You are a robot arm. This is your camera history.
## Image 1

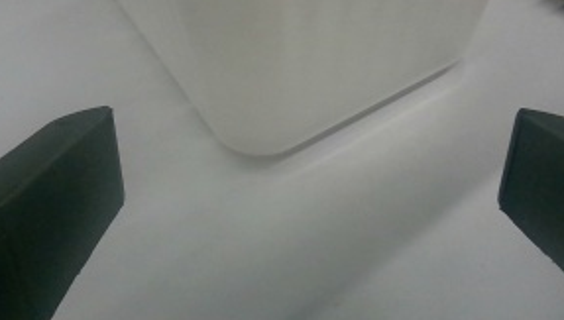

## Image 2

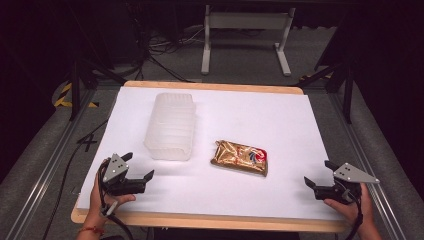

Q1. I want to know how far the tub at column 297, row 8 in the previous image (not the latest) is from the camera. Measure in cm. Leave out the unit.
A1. 11.9

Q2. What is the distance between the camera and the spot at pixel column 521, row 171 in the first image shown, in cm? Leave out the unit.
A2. 8.5

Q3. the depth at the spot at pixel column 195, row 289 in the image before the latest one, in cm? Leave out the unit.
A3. 14.0

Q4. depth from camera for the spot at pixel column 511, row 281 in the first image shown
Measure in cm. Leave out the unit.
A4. 13.7

